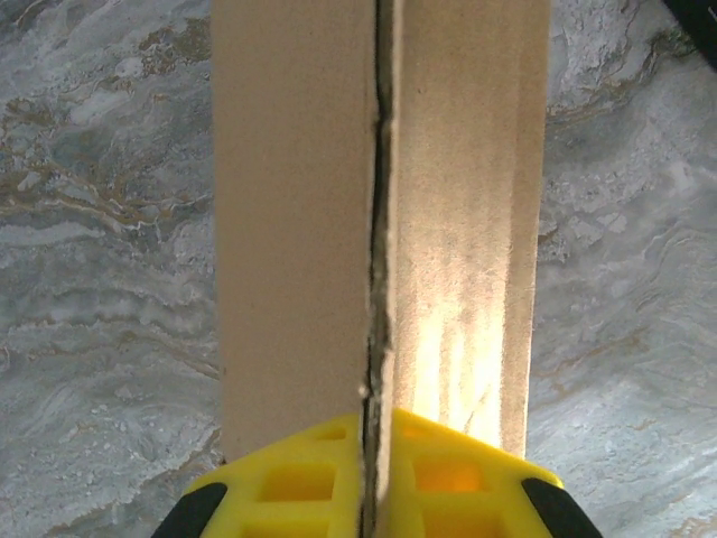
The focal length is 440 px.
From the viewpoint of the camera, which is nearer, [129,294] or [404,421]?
[404,421]

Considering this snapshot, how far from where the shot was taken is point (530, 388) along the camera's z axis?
256 millimetres

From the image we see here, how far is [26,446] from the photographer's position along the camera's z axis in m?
0.270

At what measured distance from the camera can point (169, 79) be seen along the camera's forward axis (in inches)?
10.46

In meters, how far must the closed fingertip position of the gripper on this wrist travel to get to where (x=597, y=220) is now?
0.220

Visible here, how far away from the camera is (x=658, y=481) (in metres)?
0.253

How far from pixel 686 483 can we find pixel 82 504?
36.2 cm

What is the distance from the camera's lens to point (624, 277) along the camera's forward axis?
25.4 centimetres

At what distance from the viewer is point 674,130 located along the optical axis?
0.252 m

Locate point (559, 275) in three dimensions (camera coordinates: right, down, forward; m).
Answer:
(0.114, 0.003, 0.256)

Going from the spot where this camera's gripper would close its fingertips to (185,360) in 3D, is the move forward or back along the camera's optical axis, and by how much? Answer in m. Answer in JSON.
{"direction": "forward", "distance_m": 0.173}

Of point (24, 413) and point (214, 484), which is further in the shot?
point (24, 413)

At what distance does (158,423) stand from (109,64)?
0.728 ft

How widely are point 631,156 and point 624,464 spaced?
0.589 feet

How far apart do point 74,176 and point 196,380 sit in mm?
147

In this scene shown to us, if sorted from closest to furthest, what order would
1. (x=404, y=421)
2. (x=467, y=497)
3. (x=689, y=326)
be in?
(x=467, y=497), (x=404, y=421), (x=689, y=326)

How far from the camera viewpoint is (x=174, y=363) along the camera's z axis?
0.266 metres

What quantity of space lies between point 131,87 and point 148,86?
0.011 meters

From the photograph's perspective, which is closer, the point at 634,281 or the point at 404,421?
the point at 404,421

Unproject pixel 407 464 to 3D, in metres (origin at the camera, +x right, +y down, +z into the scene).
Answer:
(0.007, 0.031, 0.069)

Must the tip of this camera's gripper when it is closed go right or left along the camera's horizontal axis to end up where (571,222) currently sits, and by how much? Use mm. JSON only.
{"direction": "right", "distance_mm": 120}

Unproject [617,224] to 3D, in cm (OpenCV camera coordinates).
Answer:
(14.8, -2.6, 25.4)

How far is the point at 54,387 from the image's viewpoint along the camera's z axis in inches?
10.59

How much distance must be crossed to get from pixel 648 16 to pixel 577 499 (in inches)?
11.22

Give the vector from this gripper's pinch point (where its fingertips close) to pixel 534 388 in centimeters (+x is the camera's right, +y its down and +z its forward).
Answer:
(9.9, 3.4, 16.3)

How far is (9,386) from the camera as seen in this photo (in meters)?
0.270

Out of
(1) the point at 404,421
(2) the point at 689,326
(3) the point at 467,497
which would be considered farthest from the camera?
(2) the point at 689,326
